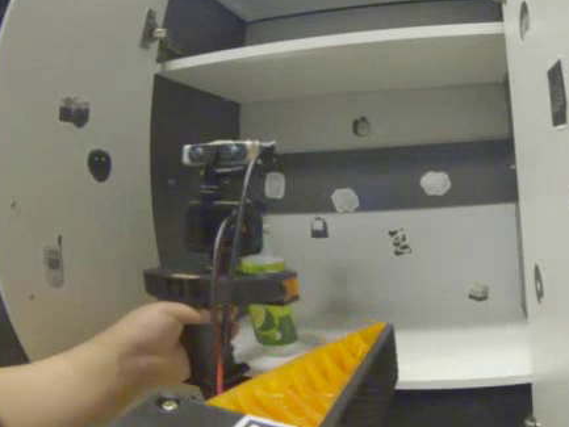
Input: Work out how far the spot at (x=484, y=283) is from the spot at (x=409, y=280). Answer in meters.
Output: Somewhere around 0.139 m.
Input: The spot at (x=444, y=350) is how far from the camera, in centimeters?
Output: I'd say 58.7 cm.
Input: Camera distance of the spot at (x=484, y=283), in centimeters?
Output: Approximately 69.6 cm.
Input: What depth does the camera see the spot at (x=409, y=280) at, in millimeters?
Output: Its depth is about 753 mm.
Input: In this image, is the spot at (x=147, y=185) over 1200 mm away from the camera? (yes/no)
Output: No
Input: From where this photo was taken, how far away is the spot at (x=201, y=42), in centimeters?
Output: About 65.8 cm from the camera.
